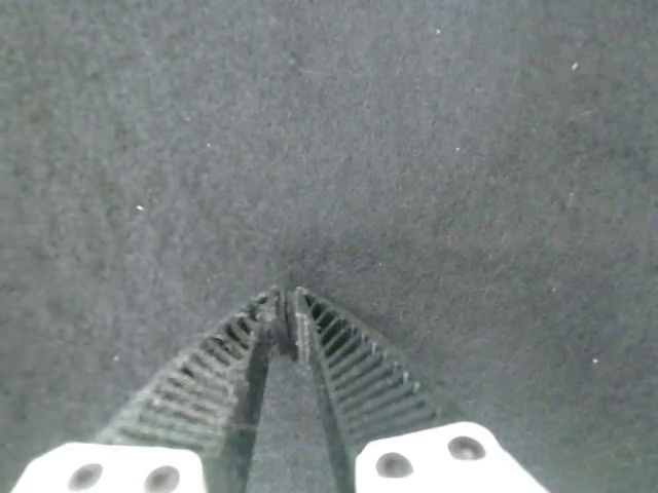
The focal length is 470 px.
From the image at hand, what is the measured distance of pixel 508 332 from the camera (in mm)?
134

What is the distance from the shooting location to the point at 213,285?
5.15 inches

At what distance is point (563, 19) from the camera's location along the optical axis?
0.120 metres

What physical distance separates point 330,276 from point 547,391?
73mm

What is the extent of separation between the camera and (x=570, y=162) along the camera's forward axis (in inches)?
4.96

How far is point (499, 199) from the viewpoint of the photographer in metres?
0.127

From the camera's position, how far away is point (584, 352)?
0.136 m

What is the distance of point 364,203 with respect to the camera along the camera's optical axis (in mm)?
127

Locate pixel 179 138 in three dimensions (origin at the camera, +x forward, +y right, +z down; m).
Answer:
(0.123, -0.038, -0.027)

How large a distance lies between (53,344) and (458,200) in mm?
121

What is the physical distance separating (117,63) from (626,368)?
0.540 feet

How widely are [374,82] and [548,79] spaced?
0.148 feet

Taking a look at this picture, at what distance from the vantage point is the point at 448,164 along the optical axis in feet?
0.412

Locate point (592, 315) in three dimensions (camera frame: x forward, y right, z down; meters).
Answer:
(0.134, 0.077, 0.022)

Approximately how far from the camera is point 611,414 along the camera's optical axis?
13.9cm

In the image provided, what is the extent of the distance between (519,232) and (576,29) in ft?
0.177

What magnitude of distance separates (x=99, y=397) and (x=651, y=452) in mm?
167

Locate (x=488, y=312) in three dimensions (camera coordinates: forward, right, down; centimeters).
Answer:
(13.3, 4.7, 2.1)
